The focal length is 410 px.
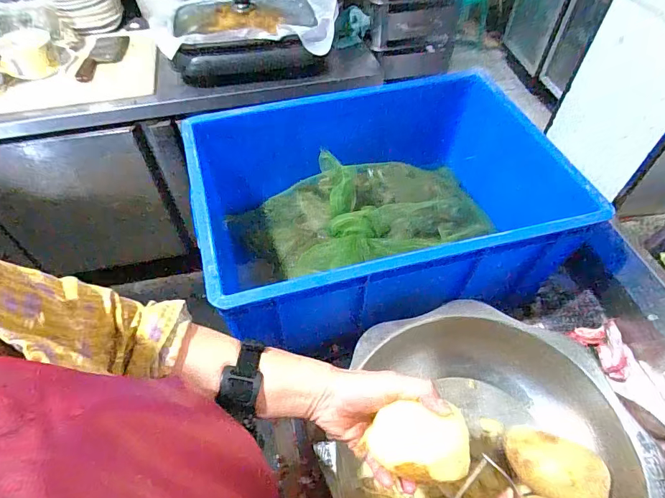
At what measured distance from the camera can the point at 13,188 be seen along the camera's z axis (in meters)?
1.152

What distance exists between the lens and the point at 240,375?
14.70 inches

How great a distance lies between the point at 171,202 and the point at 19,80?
49.7cm

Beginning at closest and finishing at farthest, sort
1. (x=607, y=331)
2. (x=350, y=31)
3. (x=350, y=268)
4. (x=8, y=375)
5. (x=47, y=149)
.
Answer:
(x=8, y=375), (x=350, y=268), (x=607, y=331), (x=47, y=149), (x=350, y=31)

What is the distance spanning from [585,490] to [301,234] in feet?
1.728

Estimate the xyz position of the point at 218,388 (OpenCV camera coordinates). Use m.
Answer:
(-0.101, 0.124, 0.364)

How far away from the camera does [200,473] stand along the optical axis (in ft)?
0.894

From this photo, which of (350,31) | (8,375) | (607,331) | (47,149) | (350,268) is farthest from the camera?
(350,31)

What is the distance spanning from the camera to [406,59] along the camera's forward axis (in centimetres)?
130.2

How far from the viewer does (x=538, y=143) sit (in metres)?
0.736

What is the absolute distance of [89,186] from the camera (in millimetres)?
1216

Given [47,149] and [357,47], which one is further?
[357,47]

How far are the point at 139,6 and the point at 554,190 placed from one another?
1320mm

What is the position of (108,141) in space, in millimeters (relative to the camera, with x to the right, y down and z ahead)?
(-609, -293, 1108)

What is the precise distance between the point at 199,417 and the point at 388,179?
0.583 m

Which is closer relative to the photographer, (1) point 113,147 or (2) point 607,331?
(2) point 607,331

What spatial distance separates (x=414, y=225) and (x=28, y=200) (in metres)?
1.142

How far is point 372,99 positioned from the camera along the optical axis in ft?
2.282

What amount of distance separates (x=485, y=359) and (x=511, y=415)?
76 mm

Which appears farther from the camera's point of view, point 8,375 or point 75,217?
point 75,217

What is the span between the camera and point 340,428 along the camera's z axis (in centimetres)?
39.0

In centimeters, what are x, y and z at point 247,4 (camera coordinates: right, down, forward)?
(-22.8, -65.5, 109.4)

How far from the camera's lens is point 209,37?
103.0 cm
